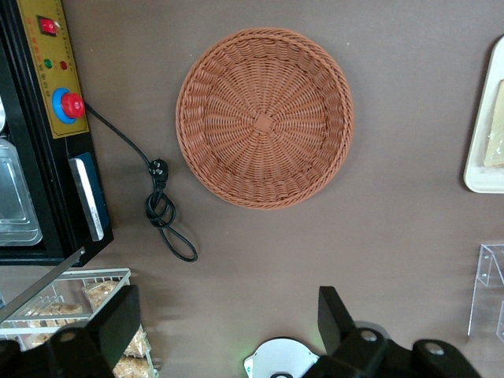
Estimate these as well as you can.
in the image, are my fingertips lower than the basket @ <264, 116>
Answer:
yes
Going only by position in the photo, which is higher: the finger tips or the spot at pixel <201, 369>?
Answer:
the finger tips
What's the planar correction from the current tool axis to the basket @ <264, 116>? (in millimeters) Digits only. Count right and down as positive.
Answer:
33, -123
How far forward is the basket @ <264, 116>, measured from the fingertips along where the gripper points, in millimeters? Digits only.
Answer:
397
